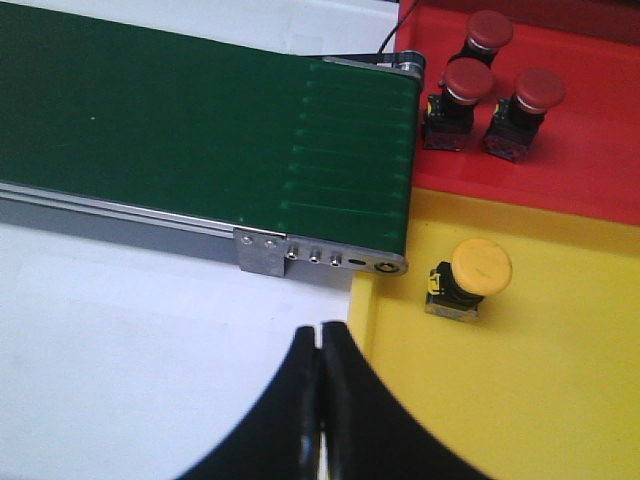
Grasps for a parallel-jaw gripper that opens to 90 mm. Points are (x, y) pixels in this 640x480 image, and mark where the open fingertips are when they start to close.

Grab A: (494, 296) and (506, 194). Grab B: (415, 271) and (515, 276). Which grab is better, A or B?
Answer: B

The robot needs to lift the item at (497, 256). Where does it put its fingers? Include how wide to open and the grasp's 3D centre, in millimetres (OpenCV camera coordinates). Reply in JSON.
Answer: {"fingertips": [[433, 251], [502, 313]], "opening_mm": 59, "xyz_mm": [100, 35, 329]}

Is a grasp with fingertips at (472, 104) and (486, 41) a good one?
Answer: No

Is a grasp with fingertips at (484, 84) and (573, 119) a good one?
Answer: Yes

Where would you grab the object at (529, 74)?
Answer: [[490, 93], [558, 130]]

